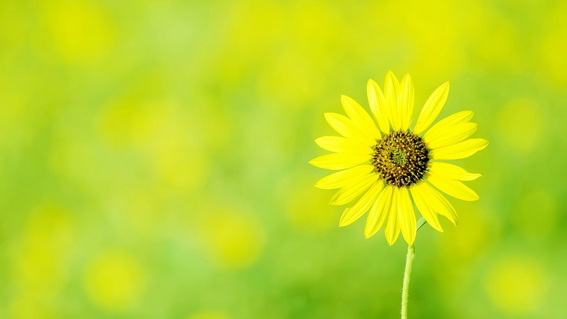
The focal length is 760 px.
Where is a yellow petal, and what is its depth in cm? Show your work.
Pixel: (344, 177)
Opposite edges: (315, 186), (374, 167)
Span in the image = √((374 − 315)² + (186 − 167)²) = 62 px
True span ≈ 2.5 cm
Distance = focal length × true span / span in the image = 760 × 2.5 / 62 = 30.6 cm
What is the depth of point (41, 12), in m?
0.452
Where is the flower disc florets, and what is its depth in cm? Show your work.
Pixel: (400, 158)
Opposite edges: (398, 130), (402, 187)
Span in the image = √((402 − 398)² + (187 − 130)²) = 57 px
True span ≈ 2.3 cm
Distance = focal length × true span / span in the image = 760 × 2.3 / 57 = 30.7 cm
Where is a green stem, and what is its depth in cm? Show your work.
Pixel: (407, 280)
Opposite edges: (402, 318), (411, 245)
Span in the image = √((411 − 402)² + (318 − 245)²) = 74 px
True span ≈ 2.7 cm
Distance = focal length × true span / span in the image = 760 × 2.7 / 74 = 27.7 cm
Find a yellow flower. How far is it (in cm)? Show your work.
Pixel: (397, 159)
Opposite edges: (331, 198), (472, 115)
Span in the image = √((472 − 331)² + (198 − 115)²) = 164 px
True span ≈ 6.6 cm
Distance = focal length × true span / span in the image = 760 × 6.6 / 164 = 30.6 cm
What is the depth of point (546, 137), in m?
0.425
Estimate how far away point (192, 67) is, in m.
0.450
